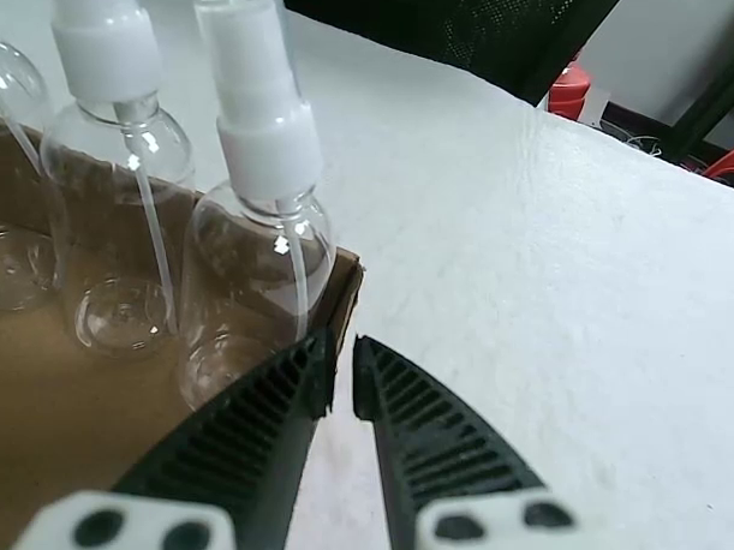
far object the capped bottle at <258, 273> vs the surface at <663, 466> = the surface at <663, 466>
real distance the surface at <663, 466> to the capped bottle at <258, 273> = 8.1 in
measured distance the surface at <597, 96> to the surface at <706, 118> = 13.7 in
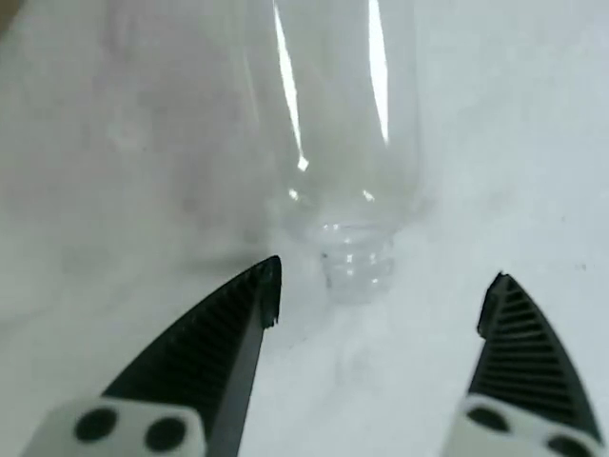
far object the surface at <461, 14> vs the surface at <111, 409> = the surface at <461, 14>
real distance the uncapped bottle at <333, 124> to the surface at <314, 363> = 3.0 in
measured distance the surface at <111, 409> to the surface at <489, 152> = 5.1 in
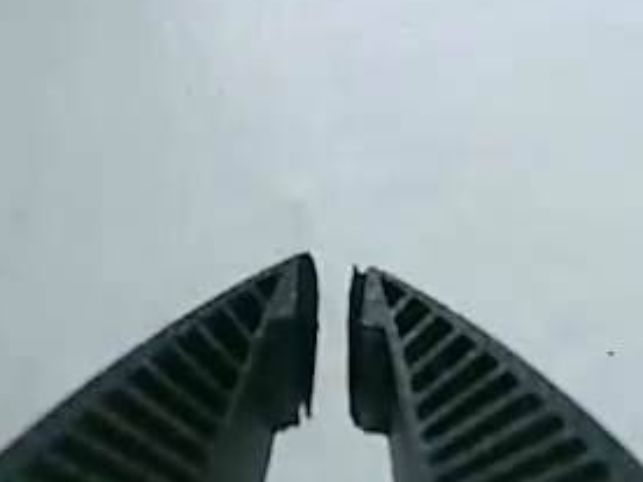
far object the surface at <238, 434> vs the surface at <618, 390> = the surface at <618, 390>
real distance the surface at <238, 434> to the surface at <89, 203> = 7.4 in
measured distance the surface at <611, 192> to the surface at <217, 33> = 5.4 in
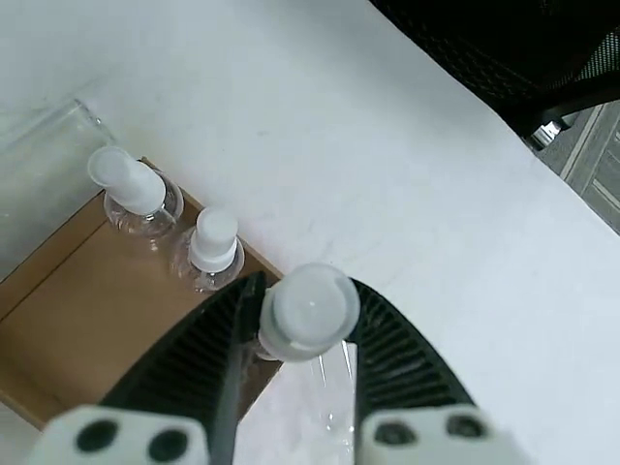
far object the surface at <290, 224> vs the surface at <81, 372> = the surface at <290, 224>
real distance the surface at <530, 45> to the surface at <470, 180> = 6.7 in
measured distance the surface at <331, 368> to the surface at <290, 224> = 4.7 in
